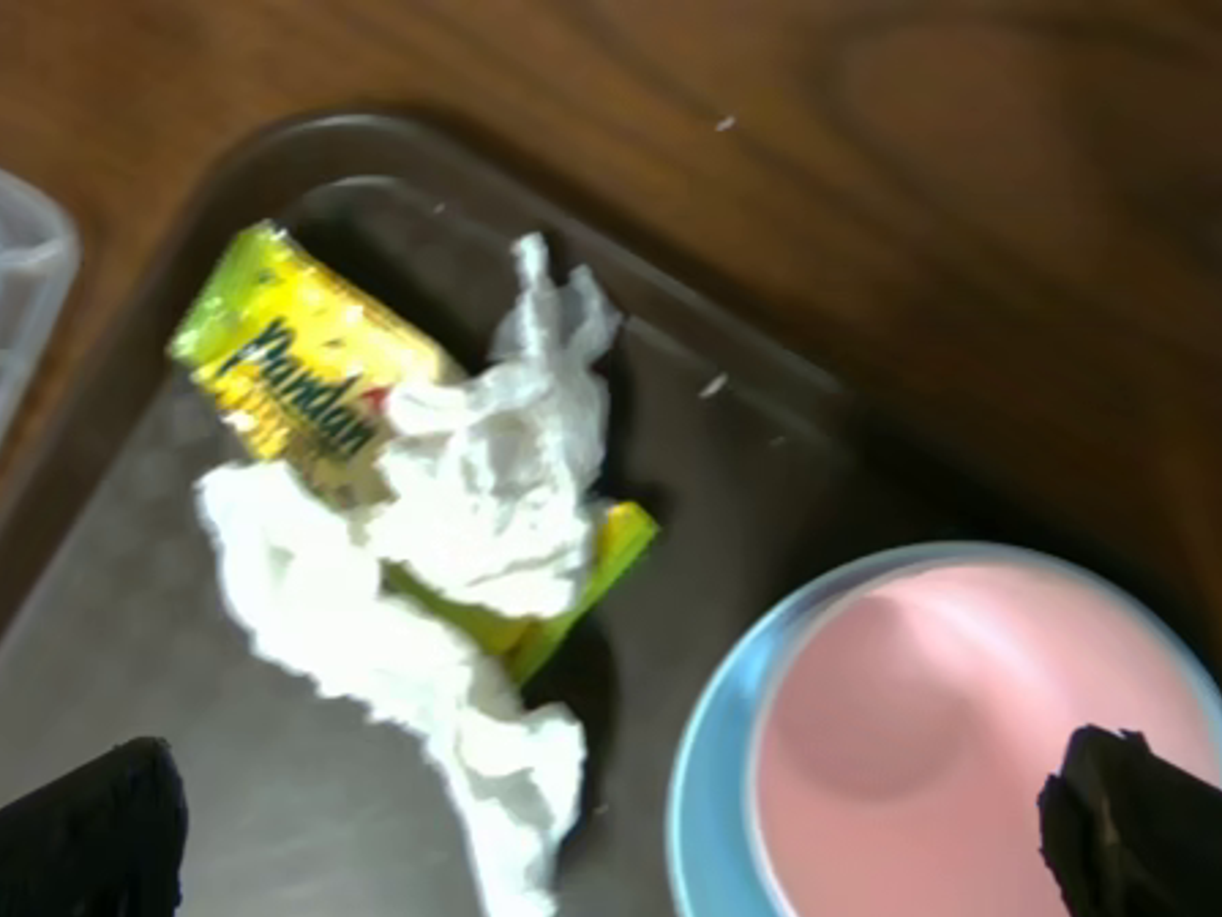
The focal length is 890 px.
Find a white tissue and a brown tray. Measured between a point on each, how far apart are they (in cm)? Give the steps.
White tissue: pixel (380, 656), depth ≈ 21.1 cm
Brown tray: pixel (83, 653), depth ≈ 24.2 cm
Offset across the image ≈ 9.0 cm
Depth offset = 24.2 - 21.1 = 3.1 cm
Total distance = sqrt(offset across the image^2 + depth offset^2) = sqrt(9.0^2 + 3.1^2) = 9.5 cm
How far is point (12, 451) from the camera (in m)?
0.24
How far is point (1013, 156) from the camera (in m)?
0.24
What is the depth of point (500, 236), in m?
0.24
